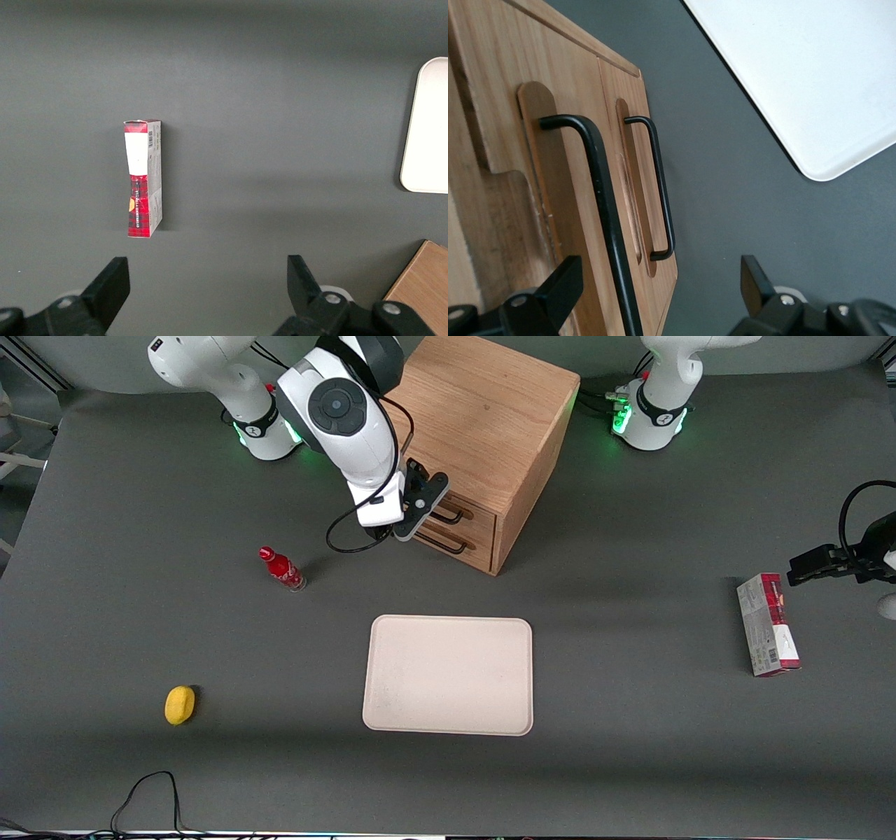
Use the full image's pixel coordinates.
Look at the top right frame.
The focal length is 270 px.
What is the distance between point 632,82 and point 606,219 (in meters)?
0.241

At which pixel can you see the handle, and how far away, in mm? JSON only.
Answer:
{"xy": [599, 203], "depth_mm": 159}

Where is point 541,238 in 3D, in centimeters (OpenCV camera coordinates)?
(-7.3, 3.8, 14.6)

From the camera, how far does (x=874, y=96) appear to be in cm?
36.9

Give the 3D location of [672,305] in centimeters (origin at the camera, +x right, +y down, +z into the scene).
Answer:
(-0.5, 24.6, 48.0)

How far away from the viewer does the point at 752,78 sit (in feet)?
1.279

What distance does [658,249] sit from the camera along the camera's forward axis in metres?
0.364

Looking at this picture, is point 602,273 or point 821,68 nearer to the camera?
point 602,273

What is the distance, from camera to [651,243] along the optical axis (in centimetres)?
32.6

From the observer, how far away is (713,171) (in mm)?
426

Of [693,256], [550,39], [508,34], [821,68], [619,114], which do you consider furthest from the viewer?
[693,256]

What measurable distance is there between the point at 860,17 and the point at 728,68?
0.594ft

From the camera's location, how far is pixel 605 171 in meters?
0.163

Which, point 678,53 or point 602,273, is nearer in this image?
point 602,273

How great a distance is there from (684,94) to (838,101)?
0.220 meters

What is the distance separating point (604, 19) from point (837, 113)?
0.373 metres

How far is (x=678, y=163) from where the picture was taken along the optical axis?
0.433 meters

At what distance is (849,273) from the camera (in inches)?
16.45
